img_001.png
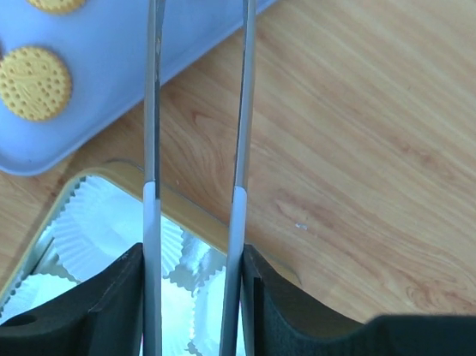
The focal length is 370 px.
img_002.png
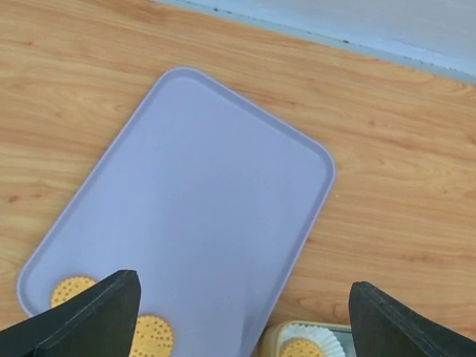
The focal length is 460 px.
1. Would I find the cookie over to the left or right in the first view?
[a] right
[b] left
[b]
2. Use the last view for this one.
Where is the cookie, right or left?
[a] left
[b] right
[a]
